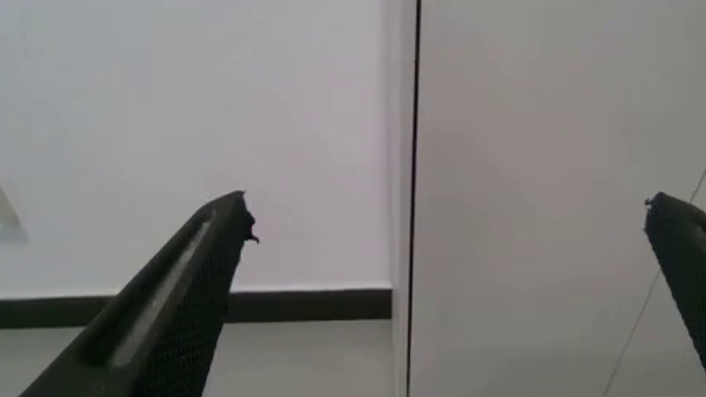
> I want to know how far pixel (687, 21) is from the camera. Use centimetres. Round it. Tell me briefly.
Relative to the camera, pixel (687, 21) sits at a depth of 38 cm.
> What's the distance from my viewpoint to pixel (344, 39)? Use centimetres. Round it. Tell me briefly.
In this image, the depth of pixel (344, 39) is roughly 69 cm.
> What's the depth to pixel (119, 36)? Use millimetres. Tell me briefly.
The estimated depth of pixel (119, 36) from the camera is 694 mm.
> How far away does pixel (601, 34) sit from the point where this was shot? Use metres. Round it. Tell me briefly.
The range from the camera to pixel (601, 34) is 0.38 m.
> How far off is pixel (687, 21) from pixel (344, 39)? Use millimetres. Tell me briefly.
A string stretched from pixel (344, 39) to pixel (687, 21) would measure 411 mm.
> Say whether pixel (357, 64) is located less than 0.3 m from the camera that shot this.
No
